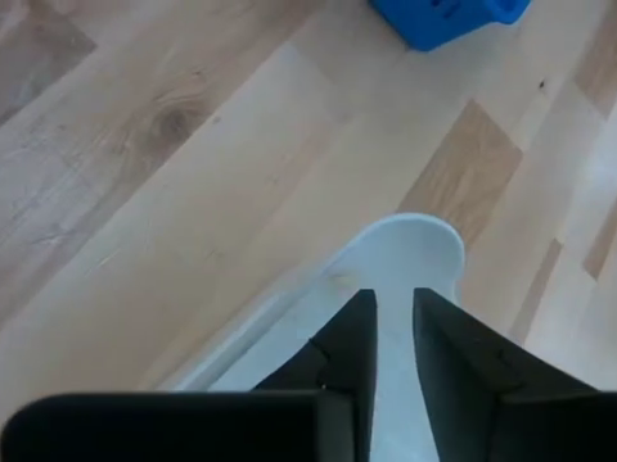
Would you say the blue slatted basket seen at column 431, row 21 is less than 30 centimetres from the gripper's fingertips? Yes
